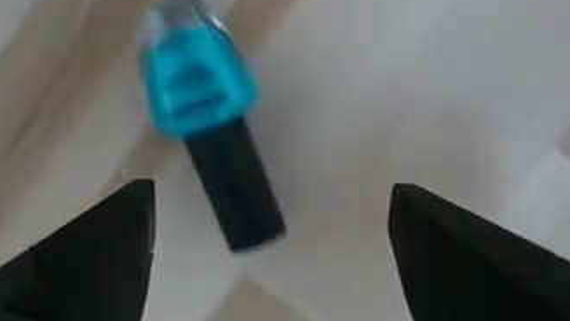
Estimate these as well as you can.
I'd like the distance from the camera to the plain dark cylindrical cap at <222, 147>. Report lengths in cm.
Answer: 13.6 cm
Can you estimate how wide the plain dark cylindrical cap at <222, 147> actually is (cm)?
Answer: 1.5 cm
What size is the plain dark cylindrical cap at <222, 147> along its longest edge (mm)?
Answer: 31 mm
